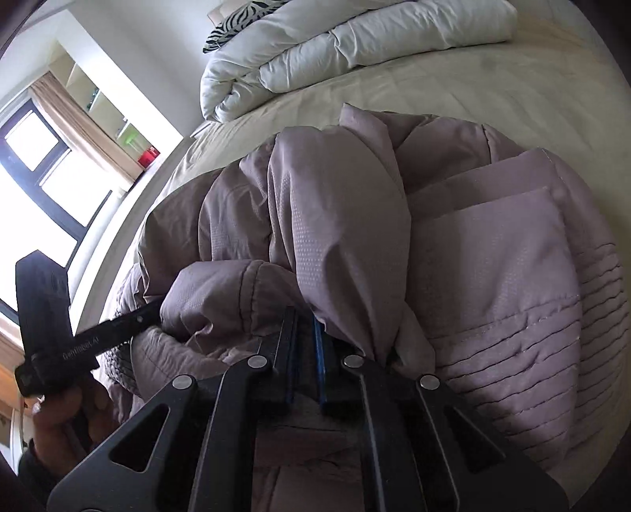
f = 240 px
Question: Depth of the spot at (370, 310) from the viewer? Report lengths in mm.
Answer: 93 mm

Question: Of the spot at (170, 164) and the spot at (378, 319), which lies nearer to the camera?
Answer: the spot at (378, 319)

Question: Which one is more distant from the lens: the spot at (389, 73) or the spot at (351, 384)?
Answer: the spot at (389, 73)

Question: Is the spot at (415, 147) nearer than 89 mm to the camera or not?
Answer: no

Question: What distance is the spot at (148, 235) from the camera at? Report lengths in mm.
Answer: 185 mm

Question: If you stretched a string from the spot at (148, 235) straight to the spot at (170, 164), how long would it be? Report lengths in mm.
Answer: 1469 mm

